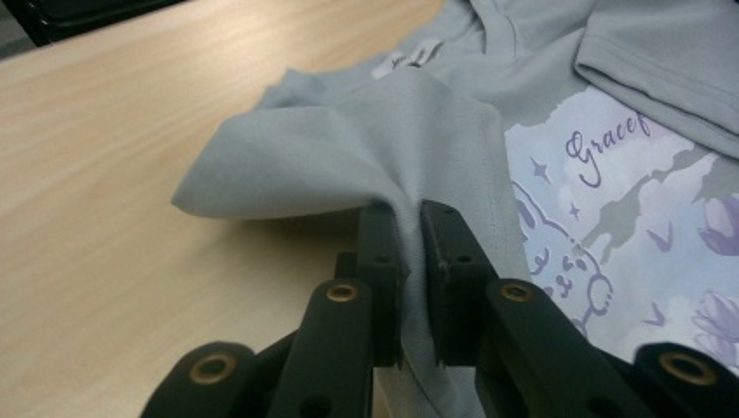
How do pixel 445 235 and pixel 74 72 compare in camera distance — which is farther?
pixel 74 72

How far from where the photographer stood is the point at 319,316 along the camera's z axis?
0.207ft

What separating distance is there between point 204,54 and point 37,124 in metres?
0.10

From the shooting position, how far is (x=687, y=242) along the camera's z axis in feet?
0.58

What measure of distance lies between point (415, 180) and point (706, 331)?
14.8cm

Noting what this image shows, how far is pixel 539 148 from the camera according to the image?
0.647 feet

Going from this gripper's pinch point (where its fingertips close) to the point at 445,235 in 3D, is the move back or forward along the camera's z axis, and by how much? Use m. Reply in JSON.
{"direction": "back", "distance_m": 0.030}

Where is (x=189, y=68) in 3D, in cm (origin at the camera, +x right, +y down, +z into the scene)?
(-10.7, -8.3, 22.4)

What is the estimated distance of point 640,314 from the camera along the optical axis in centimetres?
16.0

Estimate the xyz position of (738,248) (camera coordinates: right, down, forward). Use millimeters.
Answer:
(175, 19, 177)

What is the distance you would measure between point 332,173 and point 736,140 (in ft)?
0.76

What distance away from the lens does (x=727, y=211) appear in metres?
0.19

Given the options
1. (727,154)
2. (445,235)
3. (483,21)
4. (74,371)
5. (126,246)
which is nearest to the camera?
(445,235)

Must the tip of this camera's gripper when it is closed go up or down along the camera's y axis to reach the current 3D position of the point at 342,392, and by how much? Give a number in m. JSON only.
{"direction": "down", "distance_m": 0.018}

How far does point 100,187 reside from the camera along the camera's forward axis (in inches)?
7.18

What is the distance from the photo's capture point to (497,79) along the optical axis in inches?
8.50

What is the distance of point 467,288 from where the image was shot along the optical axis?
0.07 m

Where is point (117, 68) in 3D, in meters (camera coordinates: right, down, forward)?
(-0.146, -0.081, 0.218)

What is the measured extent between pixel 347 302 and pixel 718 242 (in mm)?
204

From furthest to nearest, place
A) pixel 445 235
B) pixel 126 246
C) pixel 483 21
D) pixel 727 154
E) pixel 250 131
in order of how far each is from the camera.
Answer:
pixel 483 21 > pixel 727 154 > pixel 126 246 > pixel 250 131 > pixel 445 235

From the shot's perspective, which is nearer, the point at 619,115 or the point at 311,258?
the point at 311,258

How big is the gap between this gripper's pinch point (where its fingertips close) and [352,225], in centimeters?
7.7

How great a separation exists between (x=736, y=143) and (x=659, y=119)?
0.04 metres

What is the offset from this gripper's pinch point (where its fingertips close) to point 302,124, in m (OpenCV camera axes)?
(-0.033, -0.035, 0.014)

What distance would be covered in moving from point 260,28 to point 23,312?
7.82 inches

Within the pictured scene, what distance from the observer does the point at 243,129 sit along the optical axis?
0.12m

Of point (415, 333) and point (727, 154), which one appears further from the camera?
point (727, 154)
